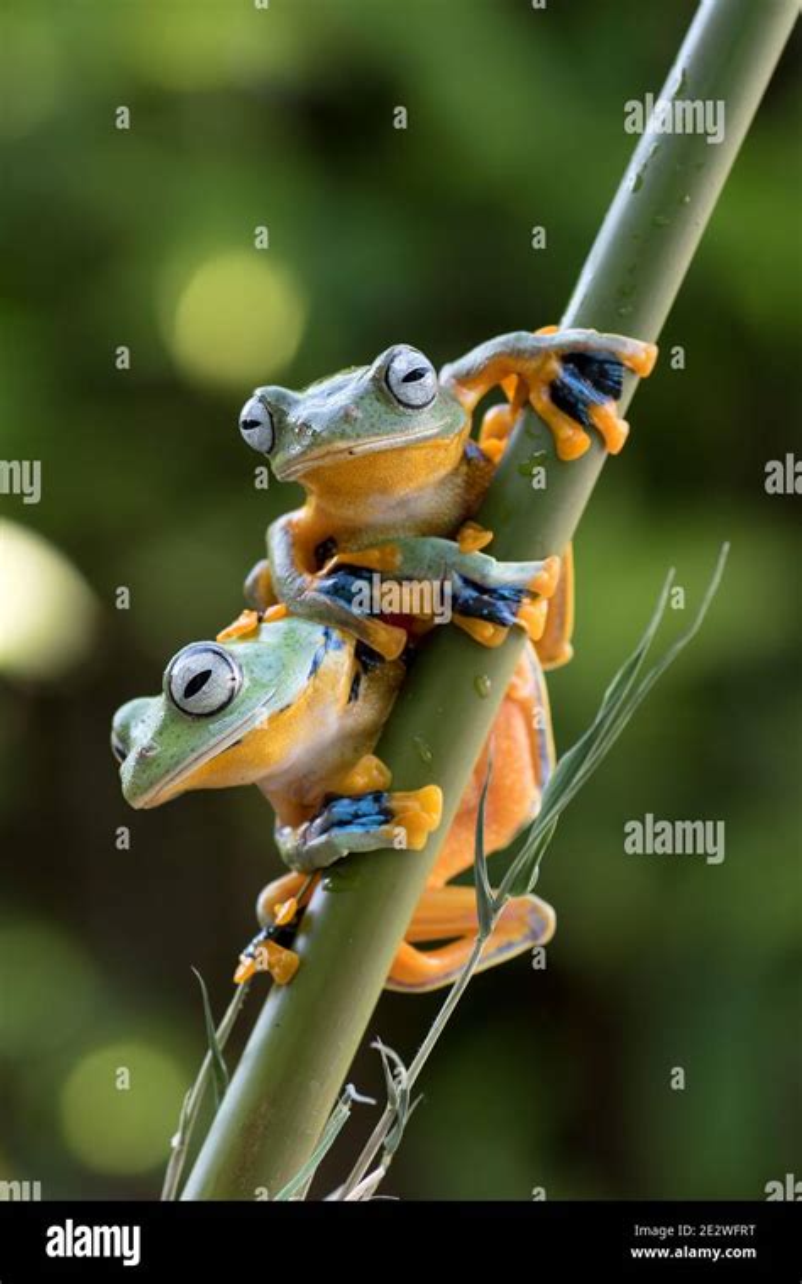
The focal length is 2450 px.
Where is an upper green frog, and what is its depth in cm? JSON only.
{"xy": [423, 479], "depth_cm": 36.0}
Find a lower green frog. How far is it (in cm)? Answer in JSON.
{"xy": [335, 780], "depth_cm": 35.9}
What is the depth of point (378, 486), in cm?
36.4
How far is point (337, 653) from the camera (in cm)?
35.4
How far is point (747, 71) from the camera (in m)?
0.34
